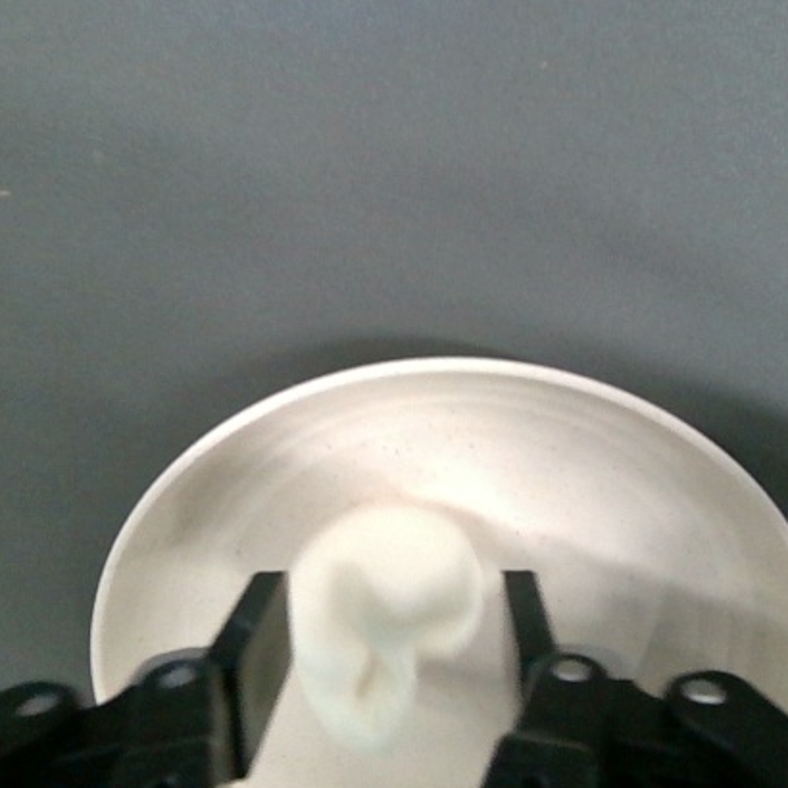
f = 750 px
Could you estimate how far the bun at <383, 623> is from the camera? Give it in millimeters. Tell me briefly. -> From the lens, the bun at <383, 623> is about 214 millimeters away.
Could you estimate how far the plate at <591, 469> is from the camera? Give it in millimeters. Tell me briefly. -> From the lens, the plate at <591, 469> is about 201 millimeters away.
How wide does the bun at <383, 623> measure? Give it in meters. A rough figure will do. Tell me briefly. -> The span of the bun at <383, 623> from edge to edge is 0.05 meters.
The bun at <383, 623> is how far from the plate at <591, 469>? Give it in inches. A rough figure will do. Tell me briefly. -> The 3D distance between the plate at <591, 469> and the bun at <383, 623> comes to 3 inches.
